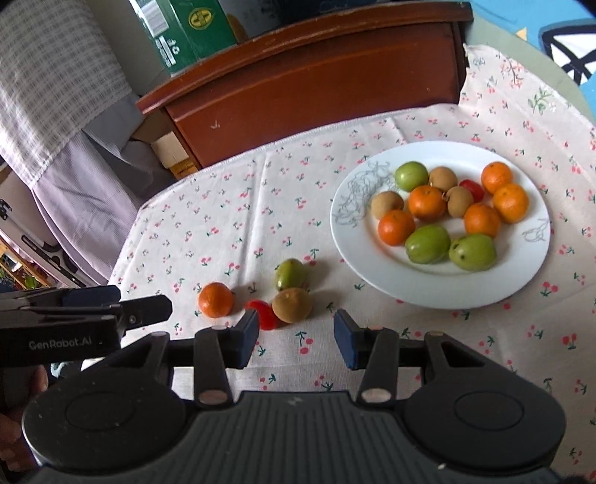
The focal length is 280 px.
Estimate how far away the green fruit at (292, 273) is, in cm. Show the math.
Actual size ≈ 2.6 cm
Edge pixels: (275, 276), (307, 271)
Apparent size = sqrt((307 - 275)^2 + (276 - 271)^2) = 32 px
Depth = focal length * actual size / apparent size = 280 * 2.6 / 32 = 22.8 cm
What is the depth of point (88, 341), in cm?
10.5
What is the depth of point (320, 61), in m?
0.297
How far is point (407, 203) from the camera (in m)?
0.236
